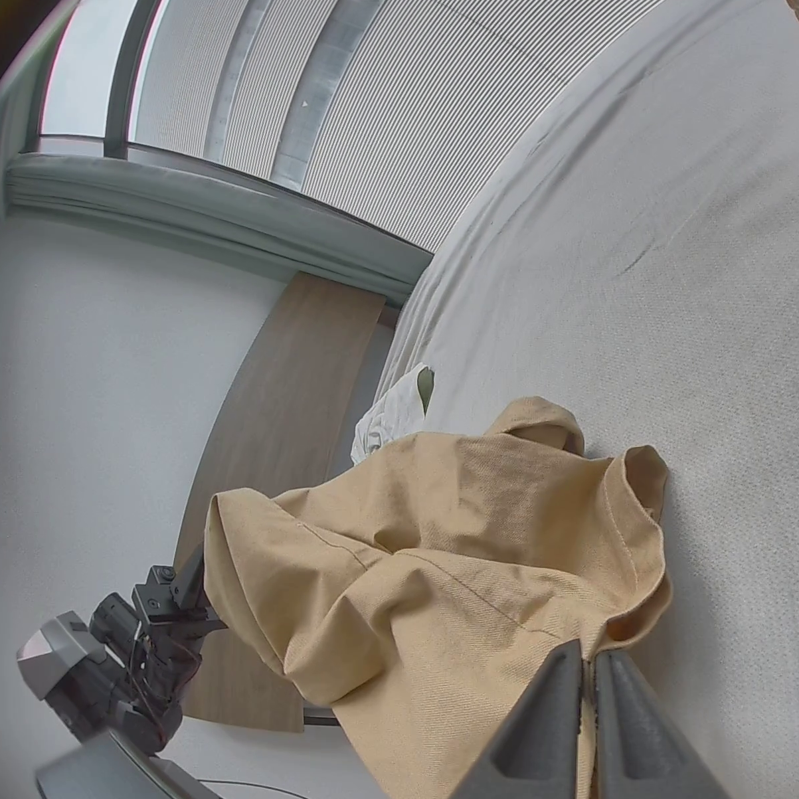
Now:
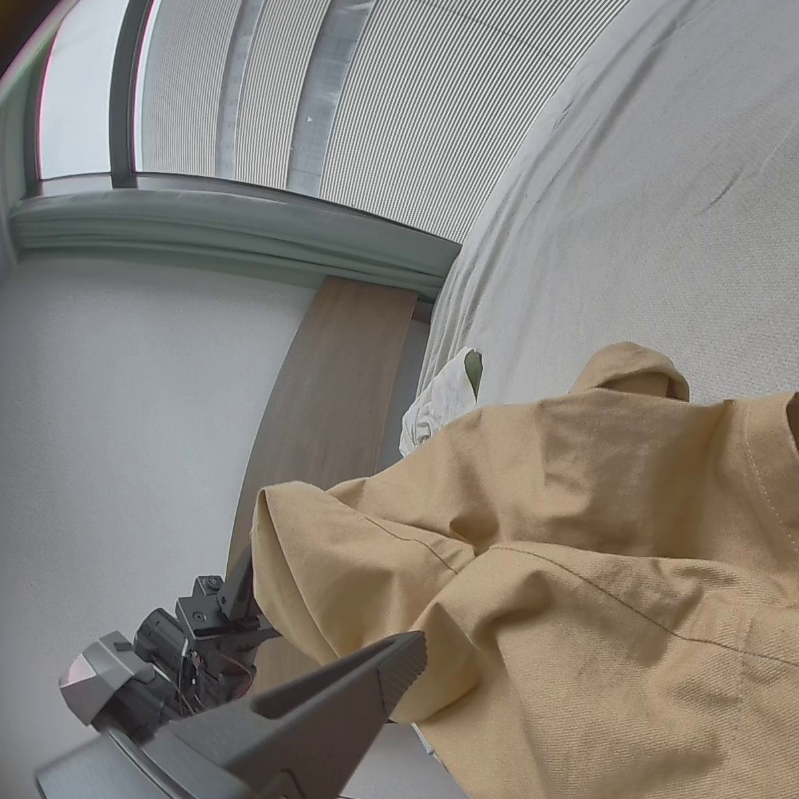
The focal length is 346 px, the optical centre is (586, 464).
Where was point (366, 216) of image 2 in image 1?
[343, 216]
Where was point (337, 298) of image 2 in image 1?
[306, 295]
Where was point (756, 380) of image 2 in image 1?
[632, 437]
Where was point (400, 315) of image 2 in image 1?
[366, 318]
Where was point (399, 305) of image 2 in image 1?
[366, 308]
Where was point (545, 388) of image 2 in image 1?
[479, 416]
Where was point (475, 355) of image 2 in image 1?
[428, 372]
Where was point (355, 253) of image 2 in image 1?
[328, 252]
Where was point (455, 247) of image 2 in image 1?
[427, 257]
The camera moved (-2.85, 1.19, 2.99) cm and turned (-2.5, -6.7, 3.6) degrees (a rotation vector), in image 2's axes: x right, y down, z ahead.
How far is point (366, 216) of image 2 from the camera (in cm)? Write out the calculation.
Same point in image 1: (343, 216)
Lens distortion: too large to triangulate
Depth by eye ≈ 94.0 cm
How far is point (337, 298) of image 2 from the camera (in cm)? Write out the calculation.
Same point in image 1: (306, 295)
Lens distortion: too large to triangulate
Depth by eye ≈ 104.8 cm
